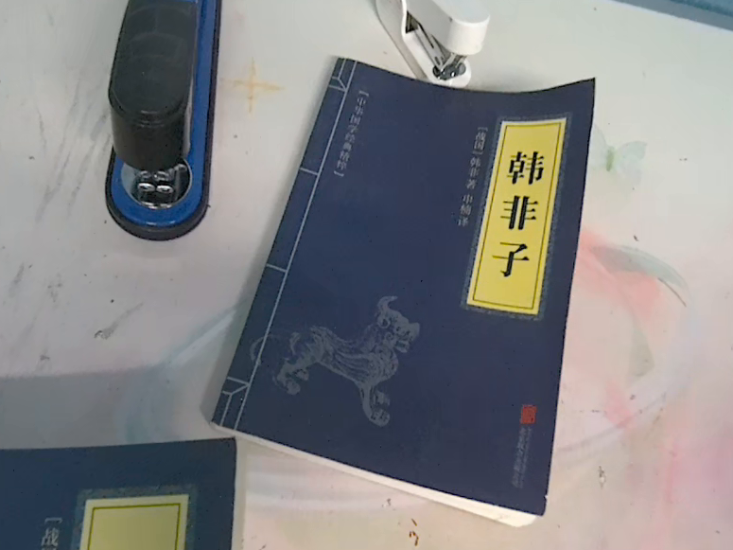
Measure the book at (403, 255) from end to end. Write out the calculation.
Real span ≈ 18.0 cm
Edge pixels: (376, 480), (424, 83)
Span in the image = √((424 − 376)² + (480 − 83)²) = 400 px
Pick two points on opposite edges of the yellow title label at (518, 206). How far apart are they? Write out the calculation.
Real span ≈ 8.9 cm
Edge pixels: (501, 311), (533, 120)
Span in the image = √((533 − 501)² + (311 − 120)²) = 194 px
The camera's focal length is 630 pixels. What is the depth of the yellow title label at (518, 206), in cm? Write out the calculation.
Distance from the camera = focal length × real span / span in the image = 630 × 8.9 / 194 = 28.9 cm
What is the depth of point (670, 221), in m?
0.337
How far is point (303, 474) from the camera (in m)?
0.246
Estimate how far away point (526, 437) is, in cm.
24.5
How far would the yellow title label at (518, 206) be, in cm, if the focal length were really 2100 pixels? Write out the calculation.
Distance from the camera = focal length × real span / span in the image = 2100 × 8.9 / 194 = 96.3 cm
